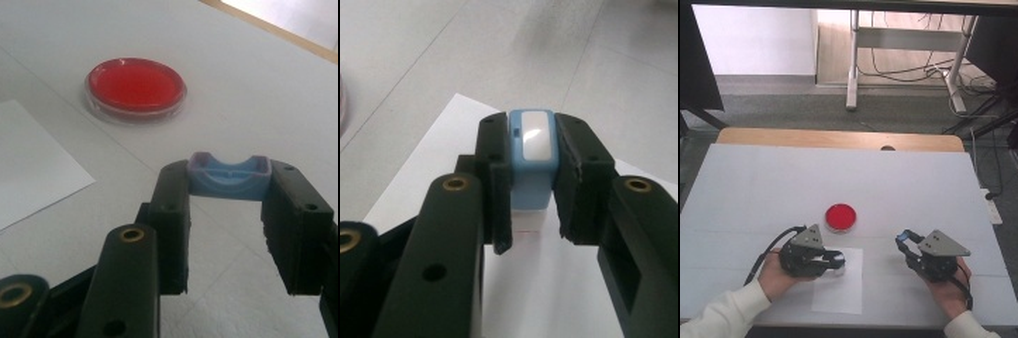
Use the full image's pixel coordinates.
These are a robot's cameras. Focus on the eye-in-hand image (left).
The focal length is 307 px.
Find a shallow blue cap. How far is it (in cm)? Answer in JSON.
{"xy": [228, 175], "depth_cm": 8.4}
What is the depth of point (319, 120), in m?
0.28
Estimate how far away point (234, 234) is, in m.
0.17
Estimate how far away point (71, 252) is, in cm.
15.1
